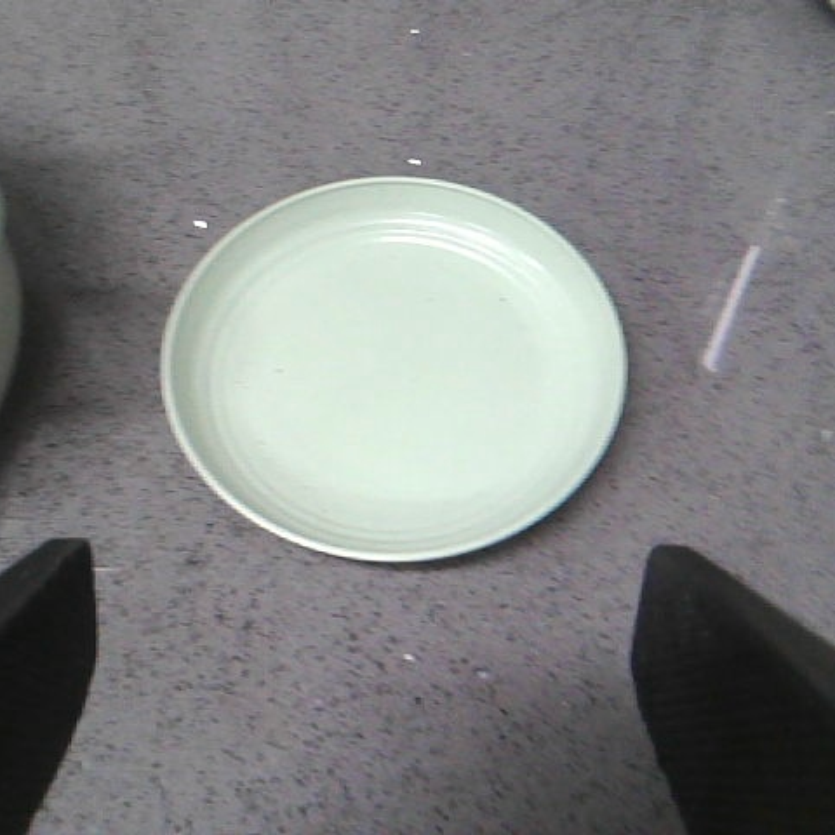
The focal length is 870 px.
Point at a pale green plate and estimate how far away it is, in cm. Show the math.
Position in the image: (395, 355)
Opposite edges: (162, 369), (625, 369)
Size in the image = 625 - 162 = 463 px
True size ≈ 19.3 cm
Depth = focal length × true size / size in the image = 870 × 19.3 / 463 = 36.3 cm
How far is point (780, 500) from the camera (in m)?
0.357
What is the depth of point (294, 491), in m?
0.352
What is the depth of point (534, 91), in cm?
49.5
